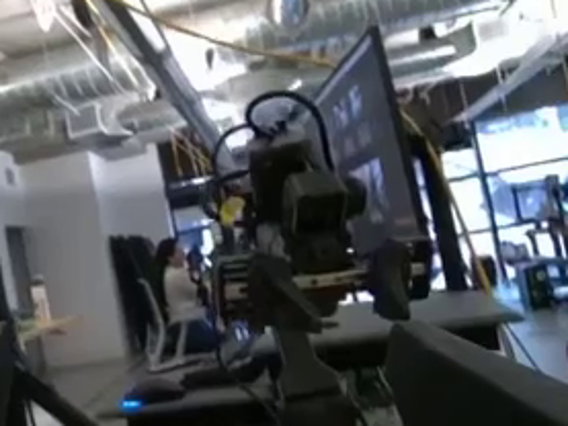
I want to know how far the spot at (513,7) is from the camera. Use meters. Approximately 4.930 meters
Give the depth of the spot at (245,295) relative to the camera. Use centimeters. Approximately 55.1 centimeters
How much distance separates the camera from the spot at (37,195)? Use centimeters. Approximately 502.6 centimeters
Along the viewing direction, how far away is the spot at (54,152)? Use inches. Approximately 200.6 inches
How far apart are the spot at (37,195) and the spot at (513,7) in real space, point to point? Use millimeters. Approximately 3675 millimeters
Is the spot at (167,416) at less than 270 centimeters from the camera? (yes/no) Yes
